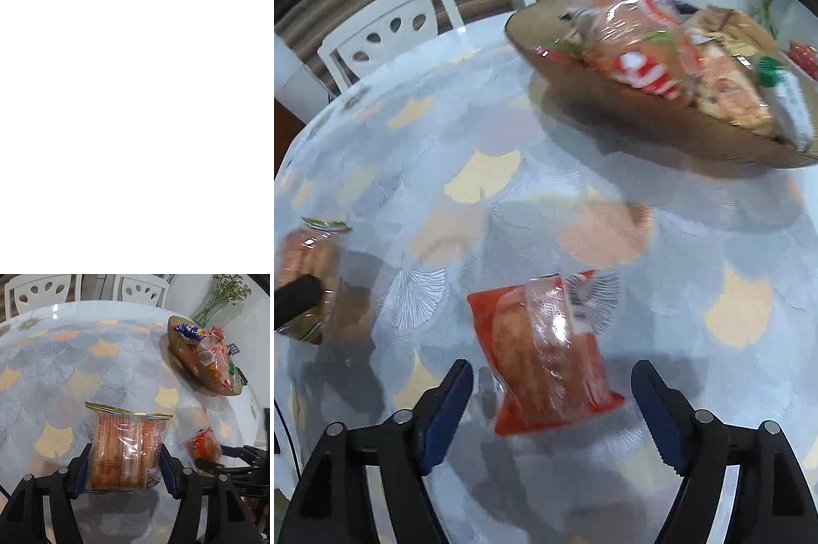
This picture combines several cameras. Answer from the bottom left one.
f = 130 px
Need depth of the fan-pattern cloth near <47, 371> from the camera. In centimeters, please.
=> 15.9
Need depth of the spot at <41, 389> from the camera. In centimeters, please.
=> 14.7
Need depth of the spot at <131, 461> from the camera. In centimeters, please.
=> 8.9
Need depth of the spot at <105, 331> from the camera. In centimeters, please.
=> 24.2
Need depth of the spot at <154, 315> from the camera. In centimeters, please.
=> 40.5
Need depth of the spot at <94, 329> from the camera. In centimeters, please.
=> 23.4
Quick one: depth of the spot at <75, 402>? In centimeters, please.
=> 15.9
